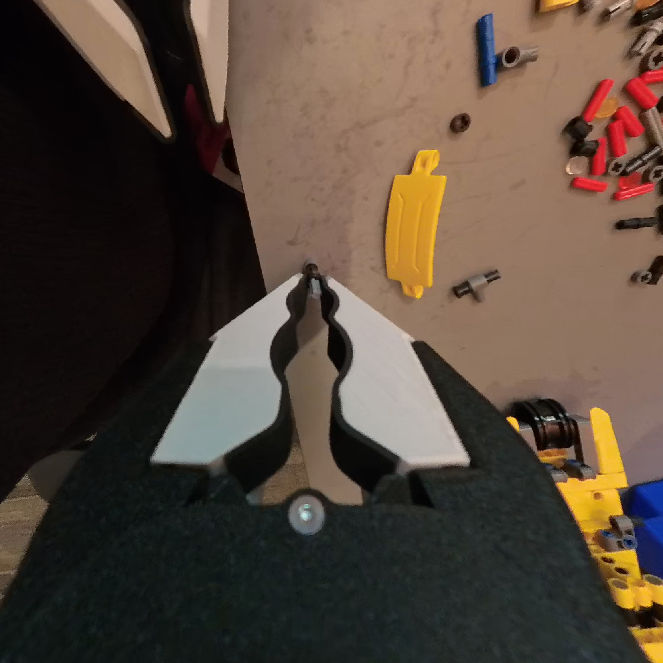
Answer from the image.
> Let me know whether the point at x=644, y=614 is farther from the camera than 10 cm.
yep
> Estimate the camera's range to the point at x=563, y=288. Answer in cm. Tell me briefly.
Along the camera's viewing axis, the point at x=563, y=288 is 18.8 cm out.
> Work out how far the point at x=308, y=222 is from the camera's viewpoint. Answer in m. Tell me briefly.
Along the camera's viewing axis, the point at x=308, y=222 is 0.159 m out.
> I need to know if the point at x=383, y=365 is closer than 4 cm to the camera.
nope
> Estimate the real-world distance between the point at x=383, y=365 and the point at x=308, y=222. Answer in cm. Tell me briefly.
Taking depth into account, the point at x=383, y=365 and the point at x=308, y=222 are 9.9 cm apart.
